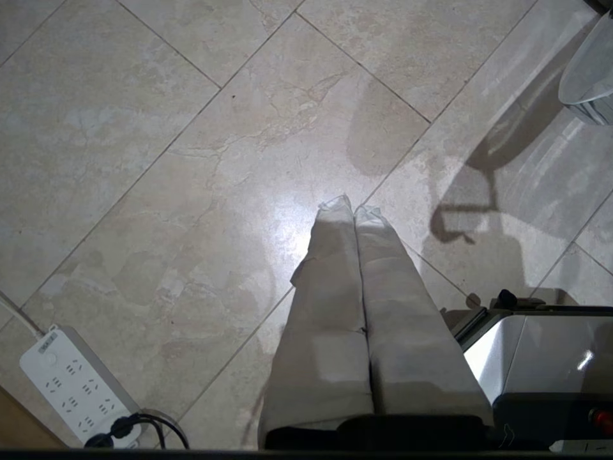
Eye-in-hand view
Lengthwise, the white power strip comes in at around 190 mm.
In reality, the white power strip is 107 mm wide.
